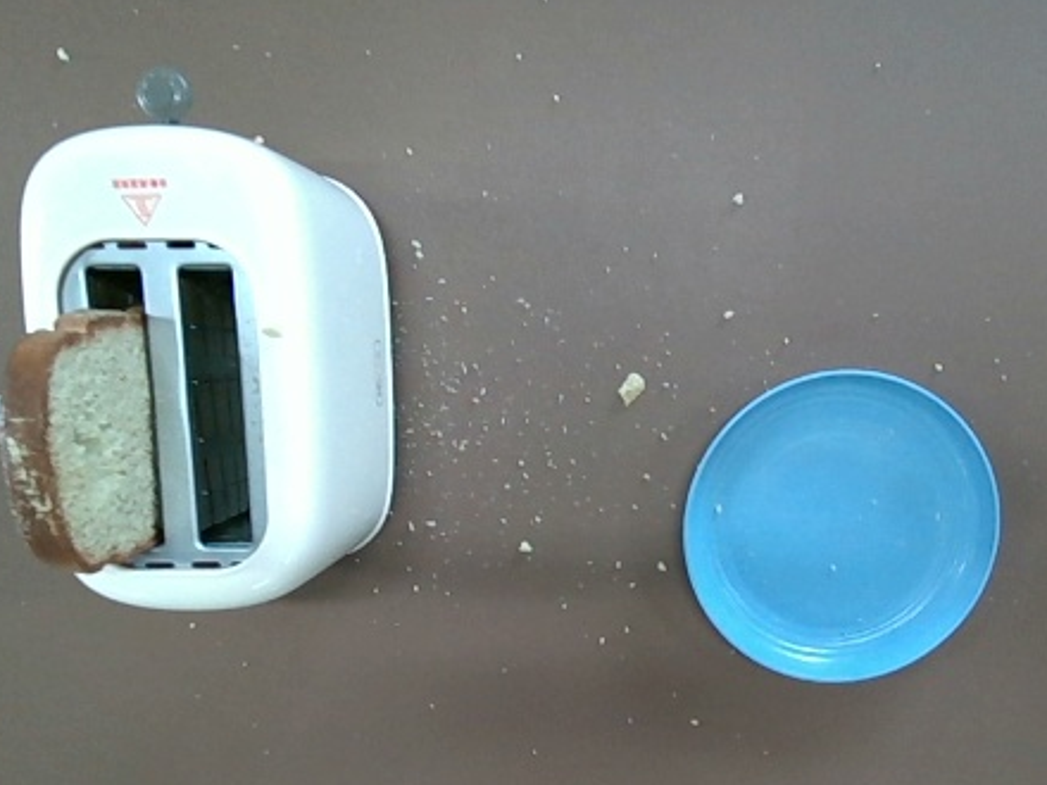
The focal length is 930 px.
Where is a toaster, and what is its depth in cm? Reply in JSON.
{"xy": [248, 255], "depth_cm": 40.8}
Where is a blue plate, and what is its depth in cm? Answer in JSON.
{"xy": [841, 505], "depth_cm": 58.8}
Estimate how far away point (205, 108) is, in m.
0.55
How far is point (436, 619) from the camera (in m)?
0.60
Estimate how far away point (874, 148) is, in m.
0.56
